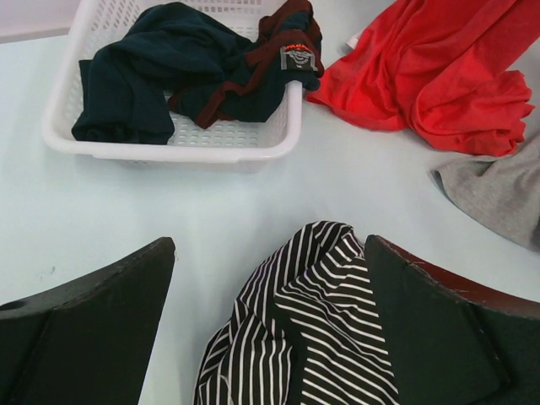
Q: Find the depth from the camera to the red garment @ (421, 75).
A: 44.6 centimeters.
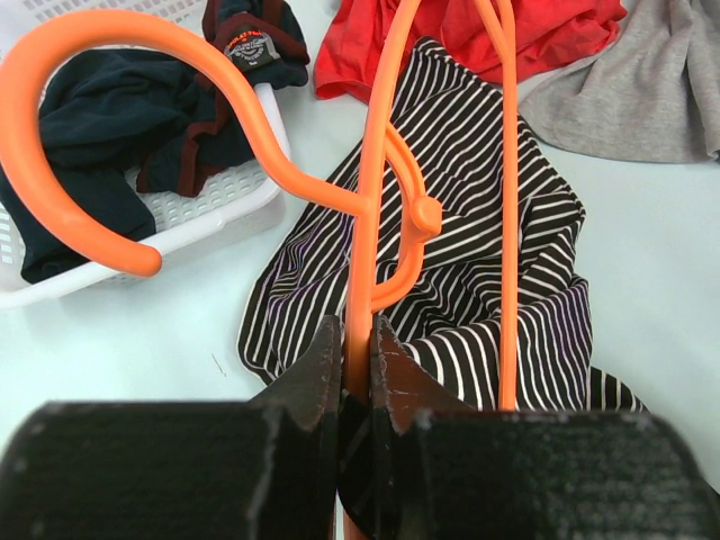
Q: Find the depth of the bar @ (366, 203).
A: 13.1 centimeters.
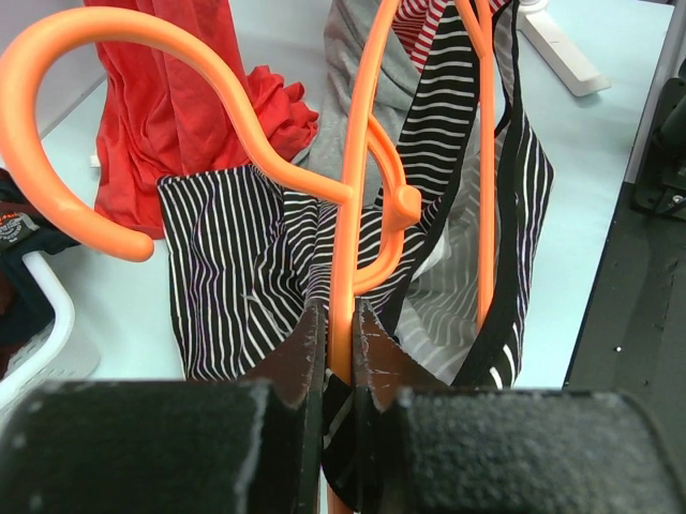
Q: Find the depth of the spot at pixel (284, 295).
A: 39.1 centimeters.
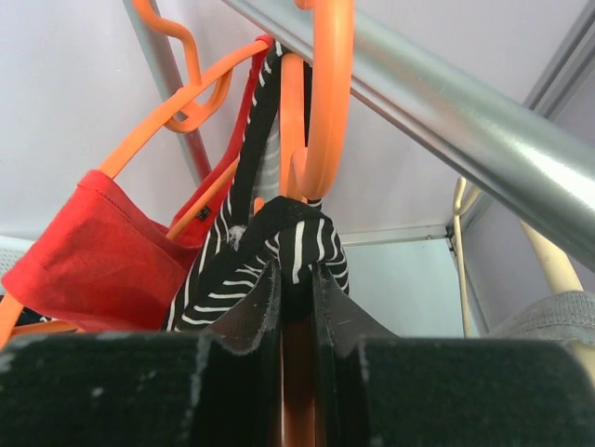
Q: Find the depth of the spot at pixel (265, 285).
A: 11.0 centimeters.
